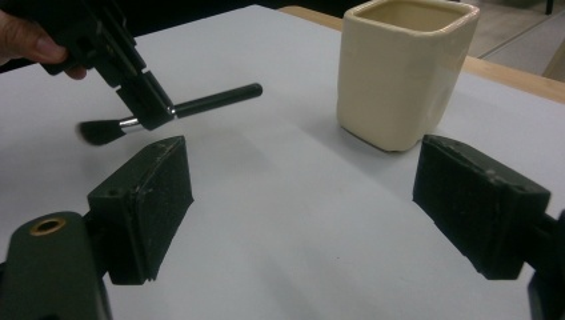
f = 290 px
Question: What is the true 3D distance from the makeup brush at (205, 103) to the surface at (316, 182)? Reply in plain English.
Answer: The distance separating the makeup brush at (205, 103) and the surface at (316, 182) is roughly 0.111 m.

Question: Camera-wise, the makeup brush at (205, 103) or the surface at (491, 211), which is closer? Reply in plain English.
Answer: Of the makeup brush at (205, 103) and the surface at (491, 211), the lower depth value goes to the surface at (491, 211).

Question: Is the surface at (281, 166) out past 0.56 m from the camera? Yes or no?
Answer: no

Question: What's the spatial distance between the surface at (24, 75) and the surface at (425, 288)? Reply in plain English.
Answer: Between the surface at (24, 75) and the surface at (425, 288), the distance is 0.564 m.

